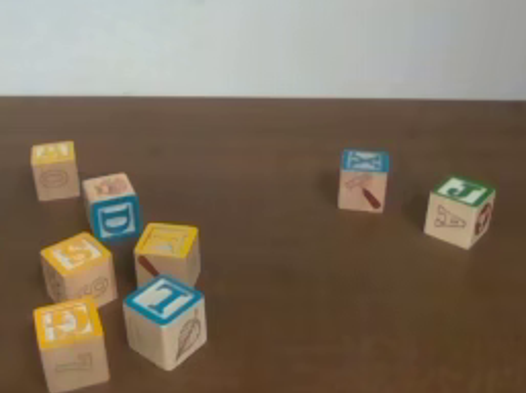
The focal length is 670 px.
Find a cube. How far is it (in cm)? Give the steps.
Position in the image: (166, 303)
Edges: (160, 277), (170, 368)
Span in pixels = sqrt((170 - 160)**2 + (368 - 277)**2) = 92 px
Physical span ~ 4.6 cm
Depth = focal length * physical span / span in pixels = 670 * 4.6 / 92 = 33.5 cm
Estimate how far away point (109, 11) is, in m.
0.603
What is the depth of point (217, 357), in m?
0.339
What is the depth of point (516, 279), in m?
0.382
